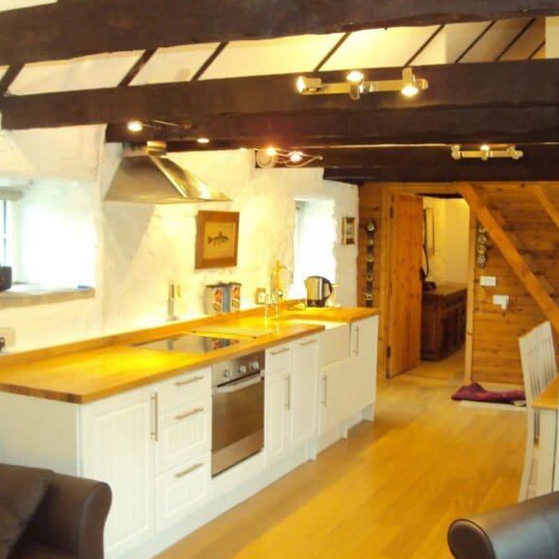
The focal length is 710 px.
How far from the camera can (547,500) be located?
7.78ft

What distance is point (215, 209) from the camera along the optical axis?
4.87 m

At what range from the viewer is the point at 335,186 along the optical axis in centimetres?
670

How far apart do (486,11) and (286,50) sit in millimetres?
2508

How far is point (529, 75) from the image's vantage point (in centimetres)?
251

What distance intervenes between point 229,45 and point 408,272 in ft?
14.4

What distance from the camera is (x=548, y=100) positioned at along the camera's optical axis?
8.18 ft

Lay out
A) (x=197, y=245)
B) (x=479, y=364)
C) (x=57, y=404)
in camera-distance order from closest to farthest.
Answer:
1. (x=57, y=404)
2. (x=197, y=245)
3. (x=479, y=364)

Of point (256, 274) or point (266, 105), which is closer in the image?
point (266, 105)

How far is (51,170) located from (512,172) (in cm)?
346

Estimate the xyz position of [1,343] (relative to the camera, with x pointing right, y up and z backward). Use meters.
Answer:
(-1.29, -0.30, -3.28)

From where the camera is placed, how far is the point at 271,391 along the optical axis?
428 cm

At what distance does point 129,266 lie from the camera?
4086mm

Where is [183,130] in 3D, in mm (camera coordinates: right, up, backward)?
(-513, 796, -3760)

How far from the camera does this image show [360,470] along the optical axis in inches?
183

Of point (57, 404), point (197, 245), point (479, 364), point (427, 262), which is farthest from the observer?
point (427, 262)

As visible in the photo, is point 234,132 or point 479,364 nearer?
point 234,132

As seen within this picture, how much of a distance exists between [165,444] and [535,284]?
4086mm

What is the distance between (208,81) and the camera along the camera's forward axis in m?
3.02

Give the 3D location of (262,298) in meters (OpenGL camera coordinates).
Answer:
(-0.13, -0.15, -5.47)

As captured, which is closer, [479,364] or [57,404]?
[57,404]

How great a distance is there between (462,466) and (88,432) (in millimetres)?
2826

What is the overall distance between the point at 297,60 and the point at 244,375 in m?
1.90
